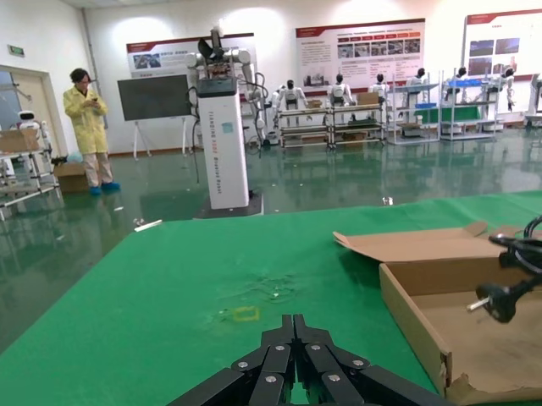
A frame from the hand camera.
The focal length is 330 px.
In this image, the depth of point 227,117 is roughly 2.746 meters.
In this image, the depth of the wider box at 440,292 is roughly 0.523 meters.
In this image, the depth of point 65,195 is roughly 4.389 meters.
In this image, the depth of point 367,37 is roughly 6.259 meters.
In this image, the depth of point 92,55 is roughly 6.444 meters.
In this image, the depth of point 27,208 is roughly 3.970 meters.
